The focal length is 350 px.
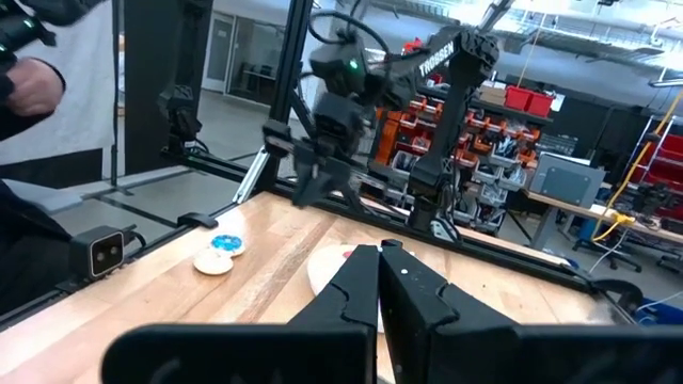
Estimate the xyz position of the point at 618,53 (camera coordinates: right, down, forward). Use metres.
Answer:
(3.191, -1.631, 3.968)

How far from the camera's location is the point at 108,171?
8.024 feet

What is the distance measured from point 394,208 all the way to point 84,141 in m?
2.269

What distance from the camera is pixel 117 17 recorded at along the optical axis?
2128 millimetres

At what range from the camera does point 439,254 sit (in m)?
0.683

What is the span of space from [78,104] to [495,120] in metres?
2.526

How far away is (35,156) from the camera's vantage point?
1.911 metres

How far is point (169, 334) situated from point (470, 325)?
46 millimetres

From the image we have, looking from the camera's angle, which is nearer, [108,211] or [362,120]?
[362,120]

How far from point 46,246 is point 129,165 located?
8.066 ft

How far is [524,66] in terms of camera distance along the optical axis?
4.253m

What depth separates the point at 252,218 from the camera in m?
0.634

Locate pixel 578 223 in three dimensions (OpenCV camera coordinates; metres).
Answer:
(2.465, 0.306, 3.585)

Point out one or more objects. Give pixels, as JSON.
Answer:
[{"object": "person", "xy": [31, 86]}]

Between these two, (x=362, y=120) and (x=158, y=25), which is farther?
(x=158, y=25)

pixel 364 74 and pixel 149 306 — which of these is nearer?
pixel 149 306

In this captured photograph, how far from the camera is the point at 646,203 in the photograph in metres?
2.429

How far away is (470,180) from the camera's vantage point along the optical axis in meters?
2.196
